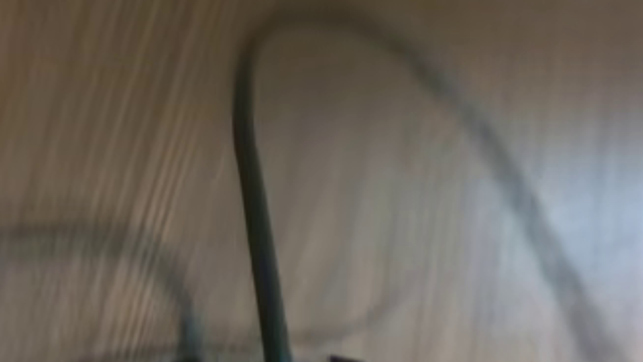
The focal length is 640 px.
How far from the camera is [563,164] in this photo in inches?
9.61

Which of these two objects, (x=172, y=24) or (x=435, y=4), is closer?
(x=172, y=24)

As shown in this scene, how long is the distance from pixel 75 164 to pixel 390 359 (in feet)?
0.39

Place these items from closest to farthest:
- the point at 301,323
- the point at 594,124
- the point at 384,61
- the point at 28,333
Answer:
the point at 28,333 → the point at 301,323 → the point at 384,61 → the point at 594,124

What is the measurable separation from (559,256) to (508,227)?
0.02 metres

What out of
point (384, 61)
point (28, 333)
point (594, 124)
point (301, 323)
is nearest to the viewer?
point (28, 333)

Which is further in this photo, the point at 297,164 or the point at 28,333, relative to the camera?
the point at 297,164

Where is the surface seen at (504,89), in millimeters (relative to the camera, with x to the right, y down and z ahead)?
(68, -34, 242)

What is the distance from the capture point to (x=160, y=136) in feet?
0.67

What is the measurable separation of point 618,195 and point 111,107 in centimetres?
18.8

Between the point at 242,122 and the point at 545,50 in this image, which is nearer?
the point at 242,122

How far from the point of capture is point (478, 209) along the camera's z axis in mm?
232

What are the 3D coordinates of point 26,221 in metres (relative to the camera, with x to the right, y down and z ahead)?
(-0.091, 0.012, 0.190)

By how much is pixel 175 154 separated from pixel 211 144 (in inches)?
0.48

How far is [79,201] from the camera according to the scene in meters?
0.20

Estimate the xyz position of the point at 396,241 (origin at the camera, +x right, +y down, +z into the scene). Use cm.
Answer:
(2.5, 2.0, 22.2)

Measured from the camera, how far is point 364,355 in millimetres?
213

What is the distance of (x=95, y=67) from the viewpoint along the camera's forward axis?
202mm

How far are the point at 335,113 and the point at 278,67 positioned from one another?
25mm

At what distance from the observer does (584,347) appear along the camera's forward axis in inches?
9.26

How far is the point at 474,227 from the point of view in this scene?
23.1 centimetres

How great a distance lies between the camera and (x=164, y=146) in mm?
205
